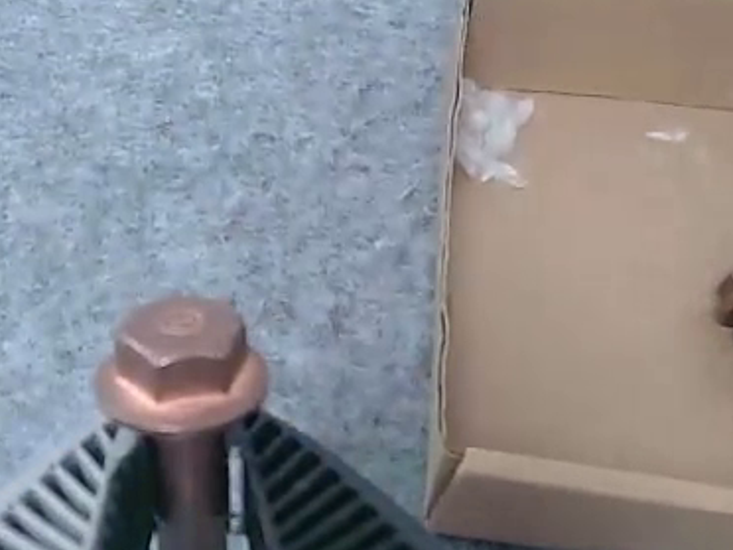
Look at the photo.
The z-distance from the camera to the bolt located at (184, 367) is 105 mm.
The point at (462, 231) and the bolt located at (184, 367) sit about 188 mm from each other.
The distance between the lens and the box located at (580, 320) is 272 mm.
